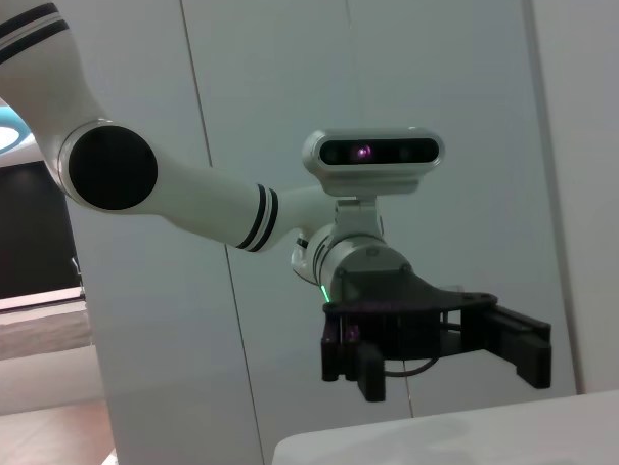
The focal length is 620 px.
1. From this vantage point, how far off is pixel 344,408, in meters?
~1.525m.
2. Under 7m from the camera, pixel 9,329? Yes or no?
Yes.
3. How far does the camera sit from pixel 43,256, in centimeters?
~452.4cm.
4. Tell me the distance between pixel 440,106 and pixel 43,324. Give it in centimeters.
~375.0cm.
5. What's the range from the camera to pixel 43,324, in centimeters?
~435.0cm.
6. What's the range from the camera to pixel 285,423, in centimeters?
~156.0cm.
